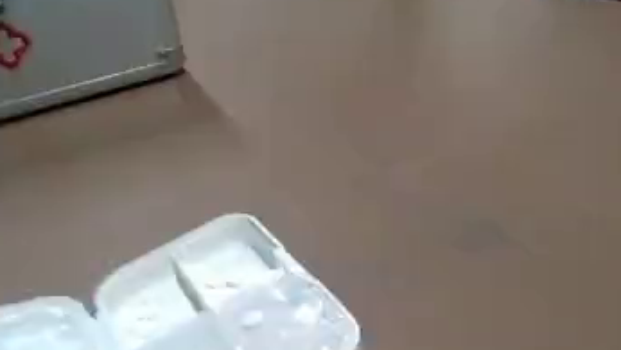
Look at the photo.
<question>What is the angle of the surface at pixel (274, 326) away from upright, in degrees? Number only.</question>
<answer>80</answer>
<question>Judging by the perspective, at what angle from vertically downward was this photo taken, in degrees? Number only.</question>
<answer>62</answer>
